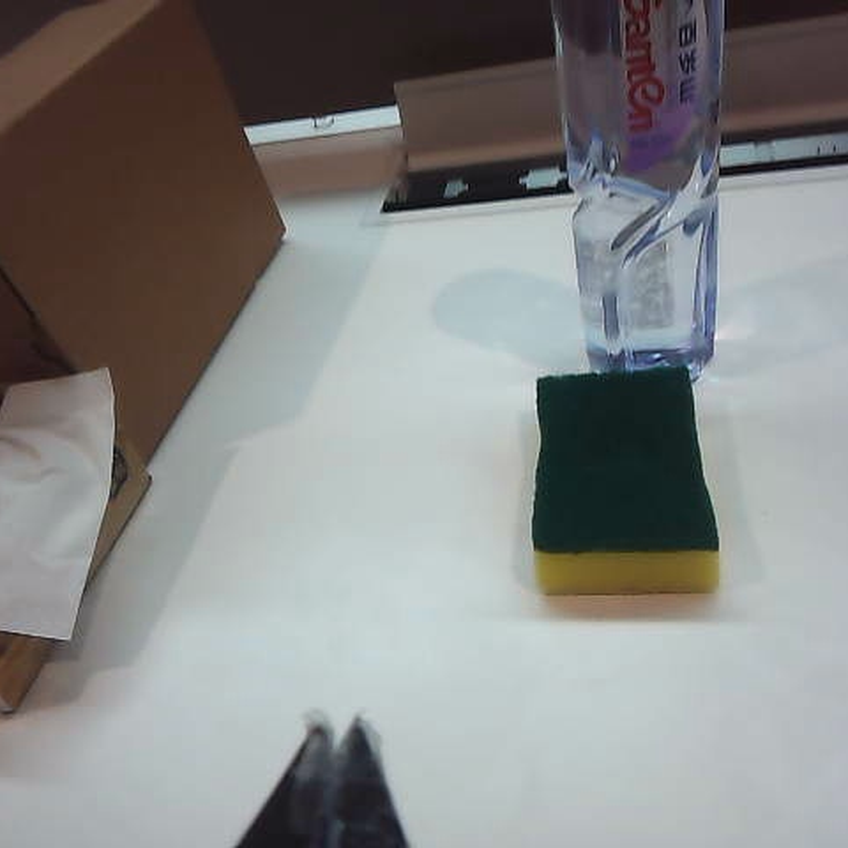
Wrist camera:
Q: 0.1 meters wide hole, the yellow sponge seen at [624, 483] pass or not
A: Yes
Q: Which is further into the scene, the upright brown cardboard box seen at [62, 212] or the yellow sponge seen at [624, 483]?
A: upright brown cardboard box
